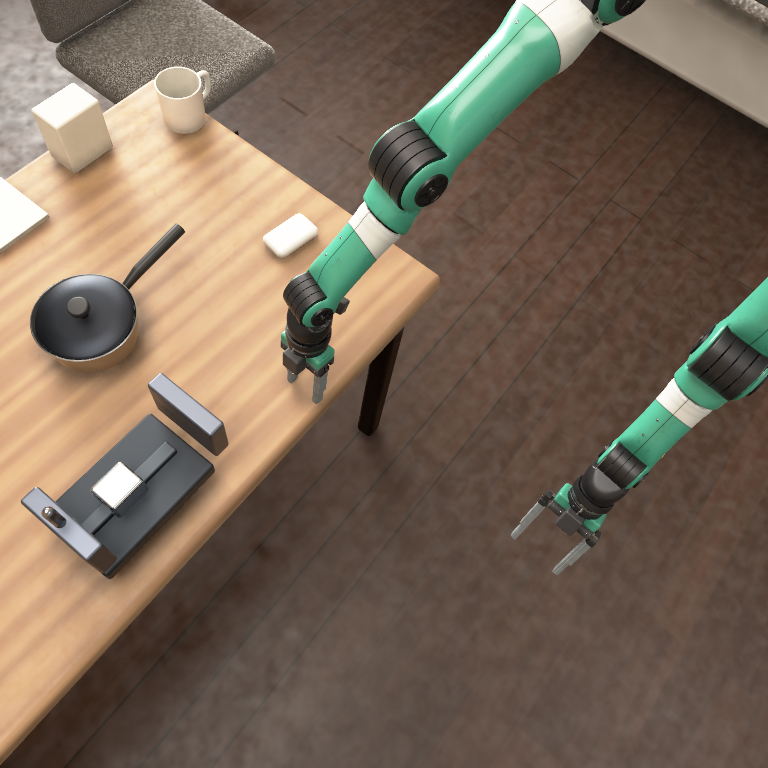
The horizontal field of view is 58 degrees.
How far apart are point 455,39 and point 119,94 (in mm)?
1512

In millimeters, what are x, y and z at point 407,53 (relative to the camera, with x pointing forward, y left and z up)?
(2727, -92, 1294)

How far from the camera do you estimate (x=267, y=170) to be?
55.85 inches

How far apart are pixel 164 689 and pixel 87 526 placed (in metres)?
0.845

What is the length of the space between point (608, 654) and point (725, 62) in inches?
81.51

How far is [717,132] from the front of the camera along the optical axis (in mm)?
2720

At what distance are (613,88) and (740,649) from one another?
209.1 centimetres

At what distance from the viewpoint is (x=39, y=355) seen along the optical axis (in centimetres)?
118.8

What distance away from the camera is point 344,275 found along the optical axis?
0.937 meters

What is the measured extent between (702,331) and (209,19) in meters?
1.796

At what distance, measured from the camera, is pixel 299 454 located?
1.960 m

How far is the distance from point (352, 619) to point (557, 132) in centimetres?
191.2

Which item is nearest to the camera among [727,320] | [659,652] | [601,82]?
[727,320]

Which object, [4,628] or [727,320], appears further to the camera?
[4,628]

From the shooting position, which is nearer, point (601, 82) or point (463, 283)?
point (463, 283)

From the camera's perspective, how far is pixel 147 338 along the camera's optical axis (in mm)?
1224

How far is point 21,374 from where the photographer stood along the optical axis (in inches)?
46.06

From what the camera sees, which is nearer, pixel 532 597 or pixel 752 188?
pixel 532 597

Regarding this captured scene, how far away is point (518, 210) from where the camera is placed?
2.438m

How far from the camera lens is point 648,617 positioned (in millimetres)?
1866

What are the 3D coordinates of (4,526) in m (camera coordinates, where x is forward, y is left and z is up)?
(1.060, 0.578, -0.217)

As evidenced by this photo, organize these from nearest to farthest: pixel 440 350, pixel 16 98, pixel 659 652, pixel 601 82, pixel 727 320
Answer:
1. pixel 727 320
2. pixel 659 652
3. pixel 440 350
4. pixel 16 98
5. pixel 601 82

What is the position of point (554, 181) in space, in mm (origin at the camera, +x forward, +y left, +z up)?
(2515, -616, 732)
